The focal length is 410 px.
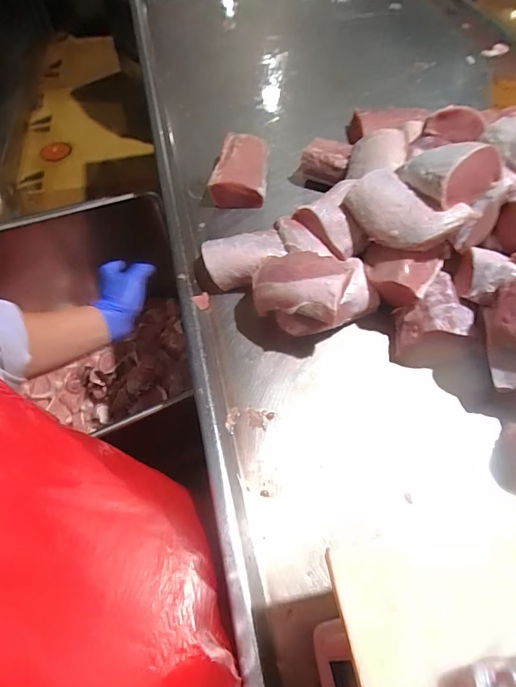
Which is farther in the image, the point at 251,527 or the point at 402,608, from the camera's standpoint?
the point at 251,527

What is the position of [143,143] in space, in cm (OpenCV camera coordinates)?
(-66.9, -116.6, 239.7)

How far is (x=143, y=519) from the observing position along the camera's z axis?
13.65 inches

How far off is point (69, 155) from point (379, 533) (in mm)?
2598

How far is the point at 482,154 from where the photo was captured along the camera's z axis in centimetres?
65.6

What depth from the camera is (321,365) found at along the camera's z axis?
27.62 inches

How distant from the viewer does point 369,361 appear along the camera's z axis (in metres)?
0.71

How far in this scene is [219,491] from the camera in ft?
1.93

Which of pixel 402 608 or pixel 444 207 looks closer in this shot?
pixel 402 608

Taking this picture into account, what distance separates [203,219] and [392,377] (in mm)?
526

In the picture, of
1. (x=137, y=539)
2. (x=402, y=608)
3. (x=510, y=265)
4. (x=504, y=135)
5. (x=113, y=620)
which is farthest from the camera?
(x=504, y=135)

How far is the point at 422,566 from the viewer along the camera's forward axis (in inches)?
20.24

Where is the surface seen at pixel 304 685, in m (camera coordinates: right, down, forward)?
(0.053, 0.384, 0.474)

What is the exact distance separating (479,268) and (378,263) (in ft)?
0.51

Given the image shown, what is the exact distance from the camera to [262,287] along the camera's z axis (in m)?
0.68

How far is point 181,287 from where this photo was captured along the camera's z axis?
771mm

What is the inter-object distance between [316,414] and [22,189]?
232.0 cm

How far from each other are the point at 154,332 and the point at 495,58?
155.7 cm

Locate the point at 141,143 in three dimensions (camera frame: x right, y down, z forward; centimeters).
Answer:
(-67.0, -115.1, 236.5)

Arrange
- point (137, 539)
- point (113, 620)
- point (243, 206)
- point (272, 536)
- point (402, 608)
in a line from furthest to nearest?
point (243, 206) → point (272, 536) → point (402, 608) → point (137, 539) → point (113, 620)

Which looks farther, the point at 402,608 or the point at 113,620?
the point at 402,608

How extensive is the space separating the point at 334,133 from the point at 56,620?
1.14 metres

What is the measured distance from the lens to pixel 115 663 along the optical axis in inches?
9.17
